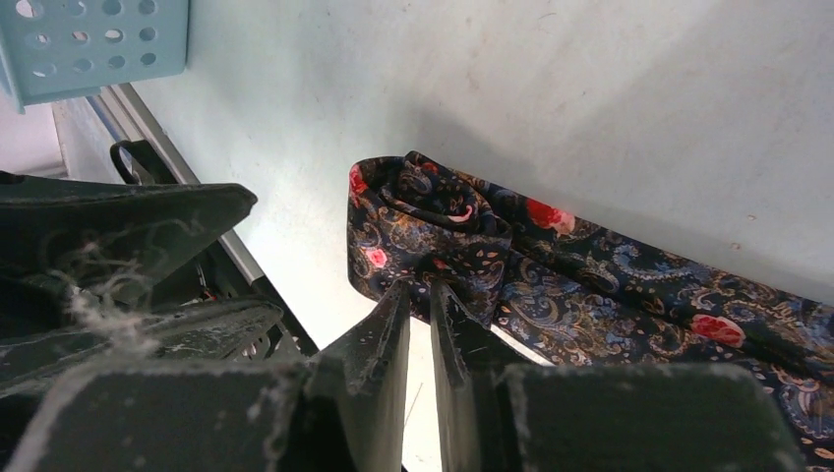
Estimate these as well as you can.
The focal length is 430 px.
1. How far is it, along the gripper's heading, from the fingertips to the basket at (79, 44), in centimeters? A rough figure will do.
Approximately 12 cm
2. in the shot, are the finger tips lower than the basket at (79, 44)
Yes
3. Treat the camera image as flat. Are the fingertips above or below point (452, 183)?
Below
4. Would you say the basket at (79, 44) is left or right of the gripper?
Left
